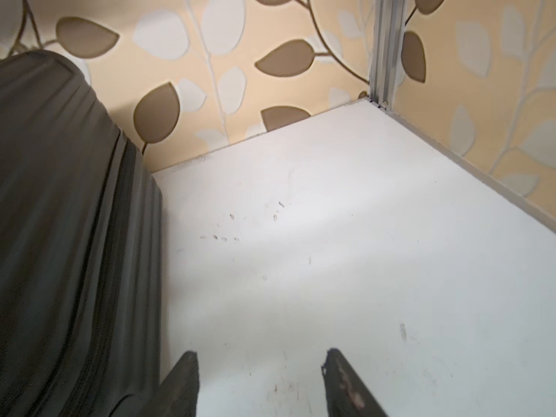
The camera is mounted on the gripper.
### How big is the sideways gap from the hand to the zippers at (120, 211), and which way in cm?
14.1cm left

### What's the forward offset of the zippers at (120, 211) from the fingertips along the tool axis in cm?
17.2cm

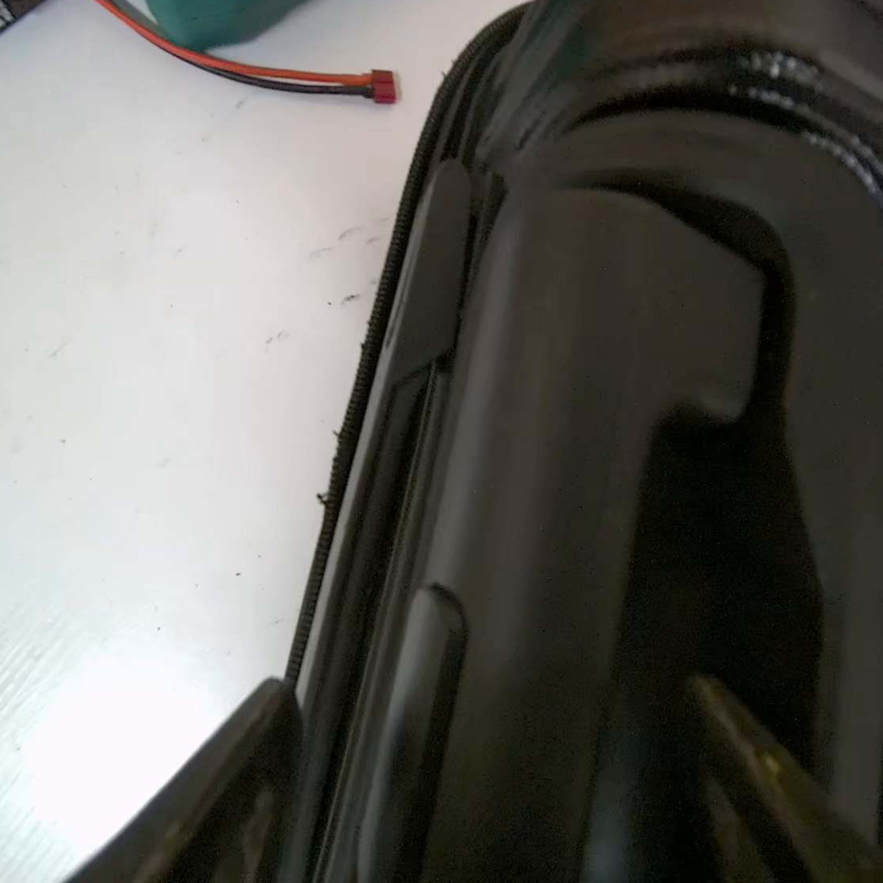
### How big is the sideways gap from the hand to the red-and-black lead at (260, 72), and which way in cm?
10.6cm left

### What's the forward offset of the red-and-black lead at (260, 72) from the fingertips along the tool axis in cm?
22.1cm

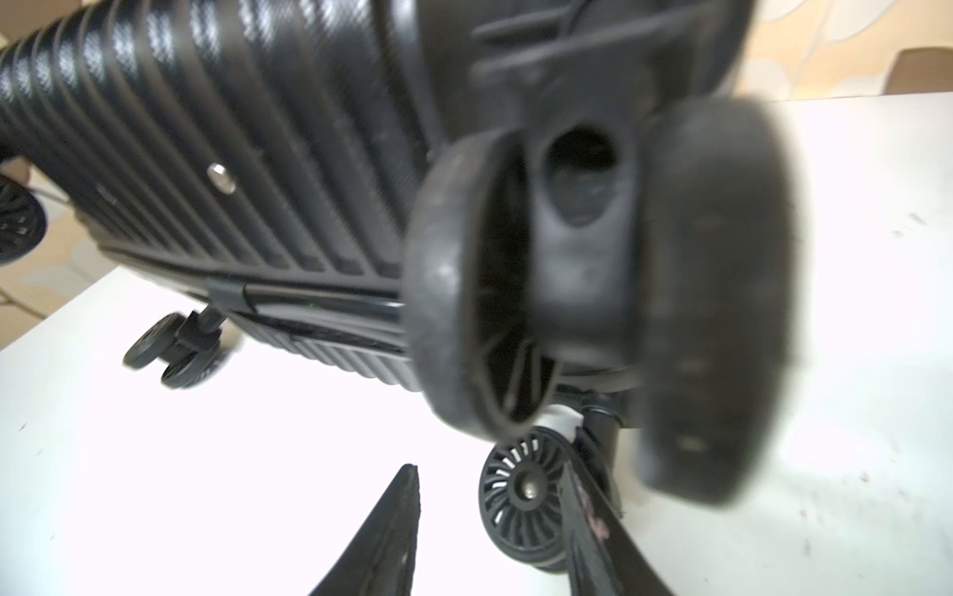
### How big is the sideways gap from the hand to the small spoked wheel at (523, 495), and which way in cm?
1.6cm right

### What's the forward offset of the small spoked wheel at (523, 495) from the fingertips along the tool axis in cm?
4.1cm

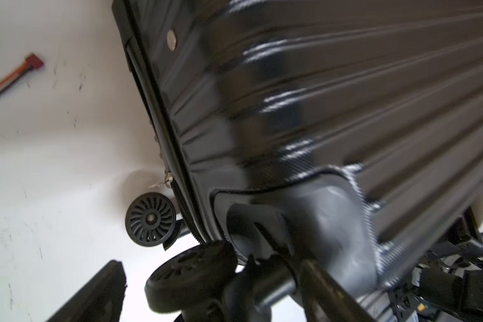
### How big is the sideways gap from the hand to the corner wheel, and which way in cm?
0.9cm left

